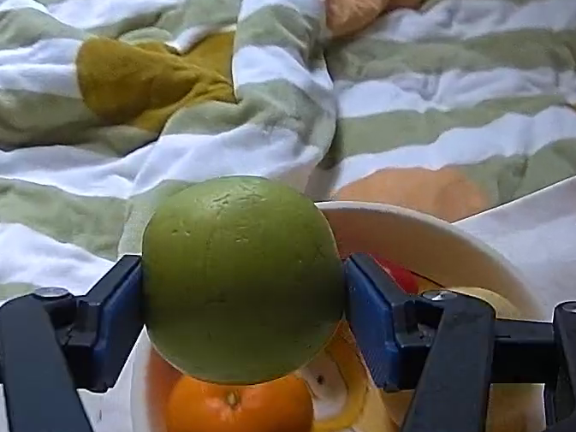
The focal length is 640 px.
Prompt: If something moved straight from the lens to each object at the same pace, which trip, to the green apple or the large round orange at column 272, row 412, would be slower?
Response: the large round orange

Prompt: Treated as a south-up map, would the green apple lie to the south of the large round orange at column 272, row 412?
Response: yes

